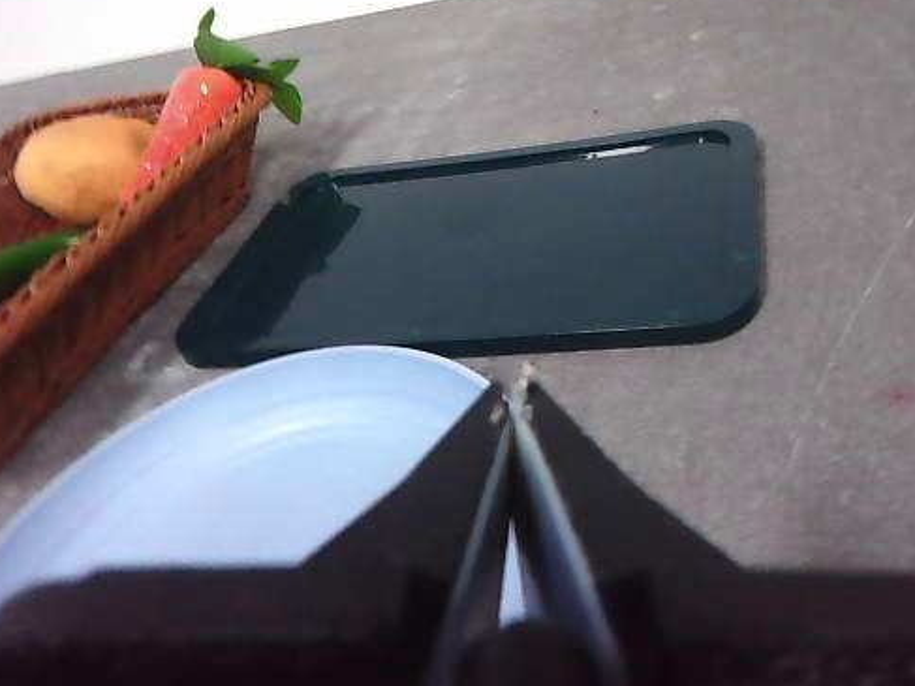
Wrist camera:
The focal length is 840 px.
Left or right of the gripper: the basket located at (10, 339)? left
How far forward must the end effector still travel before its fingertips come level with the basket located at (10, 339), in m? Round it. about 0.18 m
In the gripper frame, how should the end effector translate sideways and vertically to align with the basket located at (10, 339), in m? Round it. left 0.20 m, down 0.08 m
